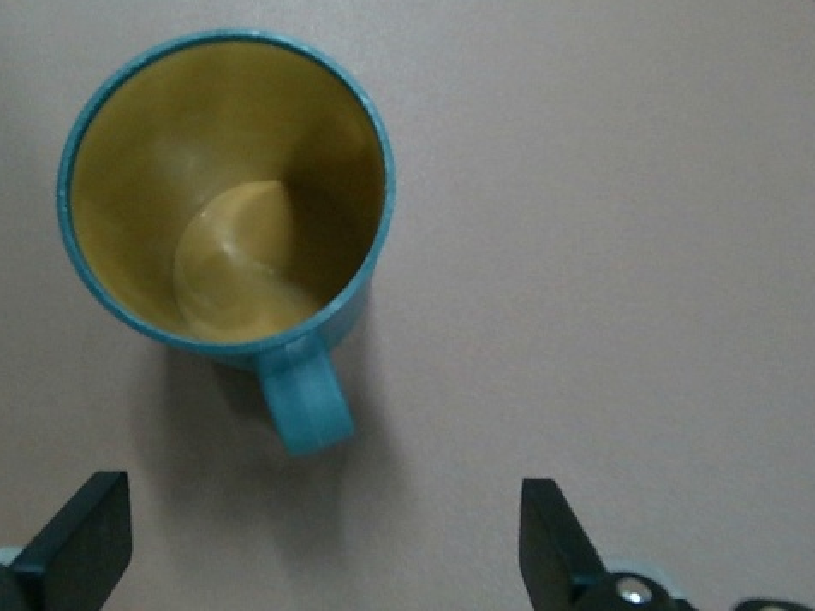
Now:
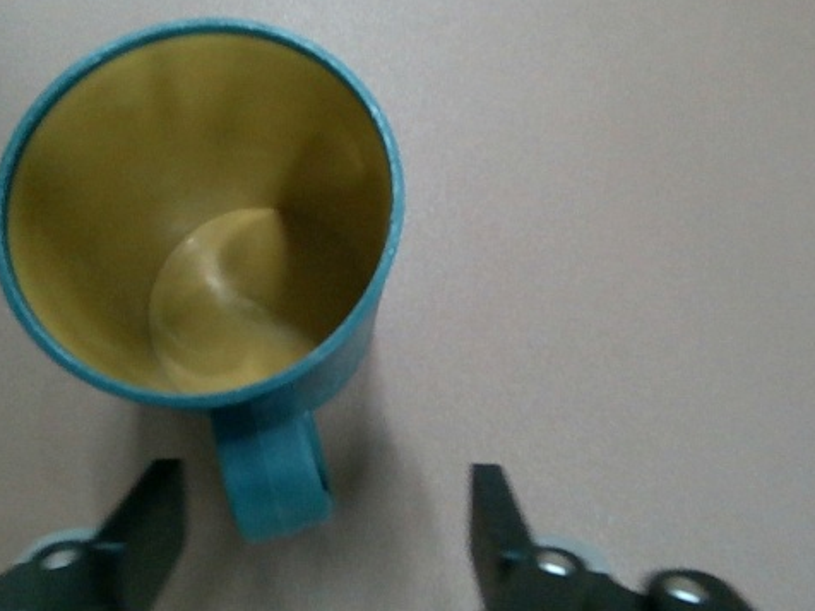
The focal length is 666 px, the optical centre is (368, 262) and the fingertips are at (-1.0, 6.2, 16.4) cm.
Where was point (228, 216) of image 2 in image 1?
[240, 188]
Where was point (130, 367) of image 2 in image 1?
[163, 317]
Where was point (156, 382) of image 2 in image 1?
[184, 331]
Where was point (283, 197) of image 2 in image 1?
[287, 171]
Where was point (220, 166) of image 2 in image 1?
[234, 146]
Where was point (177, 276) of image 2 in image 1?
[196, 241]
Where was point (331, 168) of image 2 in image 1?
[330, 147]
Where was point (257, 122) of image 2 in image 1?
[268, 110]
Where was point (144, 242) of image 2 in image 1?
[170, 211]
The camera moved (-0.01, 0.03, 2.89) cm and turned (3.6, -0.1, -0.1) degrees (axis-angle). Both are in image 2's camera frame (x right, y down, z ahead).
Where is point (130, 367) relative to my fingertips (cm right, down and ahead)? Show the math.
Match in image 1: (163, 317)
Lens distortion: small
With the camera's turn undone = (163, 317) rotated by (-3.6, 0.1, 0.1) degrees = (163, 359)
Parallax in x = 163 − 130 = 33 px
Pixels from centre = 163 − 368 = -205 px
Depth = (focal length × move right − pixels from centre × move ahead) ÷ parallax = (666 × (-0.01) − (-205) × 2.89) ÷ 33 = (-6.66 − (-592.45)) ÷ 33 = 585.79 ÷ 33 = 17.8 cm
Right of the camera = (x − centre x) × depth ÷ focal length = (130 − 368) × 17.8 ÷ 666 = -6.4 cm
Down from the camera = (y − centre y) × depth ÷ focal length = (367 − 262) × 17.8 ÷ 666 = 2.8 cm
From the fingertips = (right, down, depth) − fingertips = (-6.4, 2.8, 17.8) − (-1.0, 6.2, 16.4) = (-5.4, -3.4, 1.4) cm
Between the fingers? no
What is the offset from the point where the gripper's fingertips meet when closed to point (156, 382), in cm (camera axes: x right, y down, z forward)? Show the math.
Match in image 1: (184, 331)
Lens distortion: small
With the camera's turn undone = (184, 331) rotated by (-3.6, 0.1, 0.1) degrees = (184, 373)
Parallax in x = 184 − 156 = 28 px
Pixels from centre = 184 − 368 = -184 px
Depth = (focal length × move right − pixels from centre × move ahead) ÷ parallax = (666 × (-0.01) − (-184) × 2.89) ÷ 28 = (-6.66 − (-531.76)) ÷ 28 = 525.1 ÷ 28 = 18.8 cm
Right of the camera = (x − centre x) × depth ÷ focal length = (156 − 368) × 18.8 ÷ 666 = -6.0 cm
Down from the camera = (y − centre y) × depth ÷ focal length = (382 − 262) × 18.8 ÷ 666 = 3.4 cm
From the fingertips = (right, down, depth) − fingertips = (-6.0, 3.4, 18.8) − (-1.0, 6.2, 16.4) = (-5.0, -2.8, 2.4) cm
Between the fingers? no
